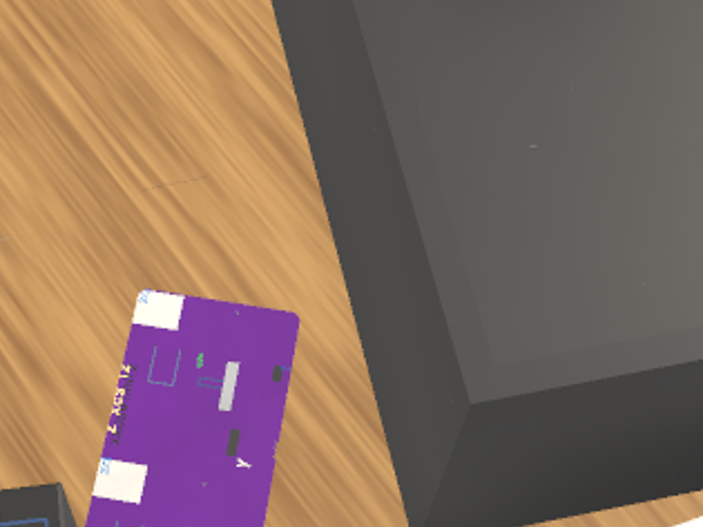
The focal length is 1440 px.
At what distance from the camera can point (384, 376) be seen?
438mm

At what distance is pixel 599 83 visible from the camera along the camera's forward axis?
519mm

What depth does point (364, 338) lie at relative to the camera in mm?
461

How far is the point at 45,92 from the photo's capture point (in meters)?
0.507

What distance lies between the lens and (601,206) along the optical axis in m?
0.497

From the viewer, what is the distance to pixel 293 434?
1.492ft
